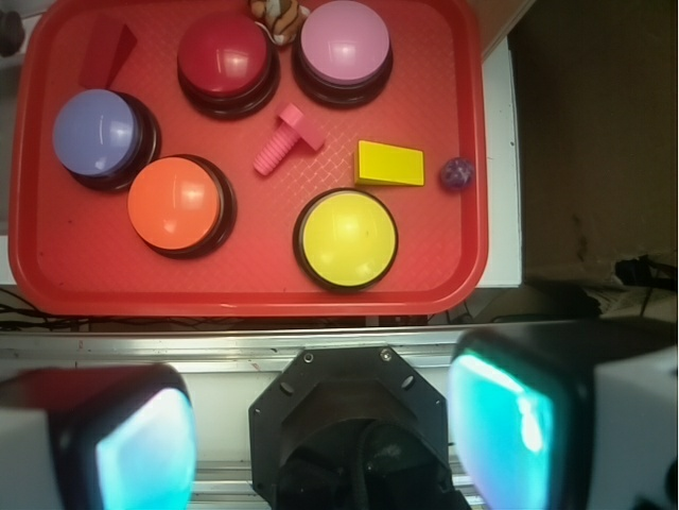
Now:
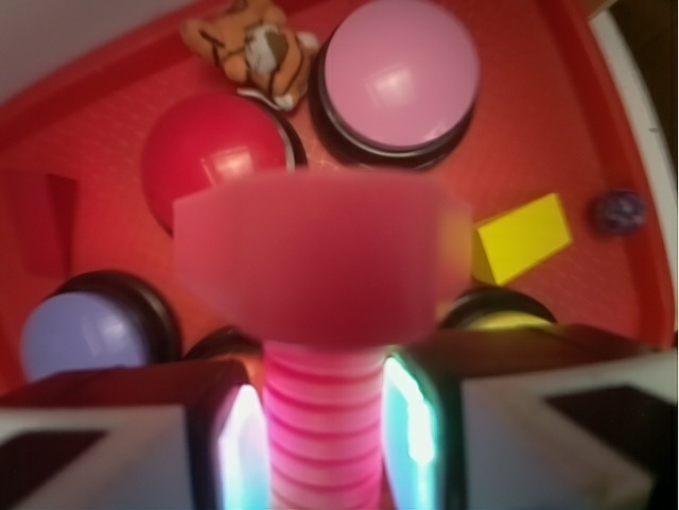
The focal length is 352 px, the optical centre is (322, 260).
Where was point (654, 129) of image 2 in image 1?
[514, 143]
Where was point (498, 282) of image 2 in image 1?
[361, 177]
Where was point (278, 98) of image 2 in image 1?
[276, 35]
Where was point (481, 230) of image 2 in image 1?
[362, 144]
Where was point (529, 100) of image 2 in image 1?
[426, 93]
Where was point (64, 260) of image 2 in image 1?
[108, 81]
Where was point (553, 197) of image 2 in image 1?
[420, 153]
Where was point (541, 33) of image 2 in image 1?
[449, 58]
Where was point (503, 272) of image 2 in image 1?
[366, 173]
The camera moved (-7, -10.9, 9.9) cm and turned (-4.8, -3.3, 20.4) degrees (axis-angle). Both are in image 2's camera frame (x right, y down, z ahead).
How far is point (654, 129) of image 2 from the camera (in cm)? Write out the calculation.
In image 1: (514, 143)
Lens distortion: too large to triangulate
Depth ≈ 19.7 cm
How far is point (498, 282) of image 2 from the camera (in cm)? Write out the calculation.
In image 1: (361, 177)
Lens distortion: small
Corrected for the turn = (361, 177) rotated by (4.8, 3.3, -20.4) degrees = (345, 133)
Shift in x = 345 − 498 = -153 px
Pixels from centre = 345 − 322 = 23 px
Depth = (focal length × move right − pixels from centre × move ahead) ÷ shift = (352 × (-7) − 23 × 9.9) ÷ (-153) = (-2464 − 227.7) ÷ (-153) = -2691.7 ÷ (-153) = 17.6 cm
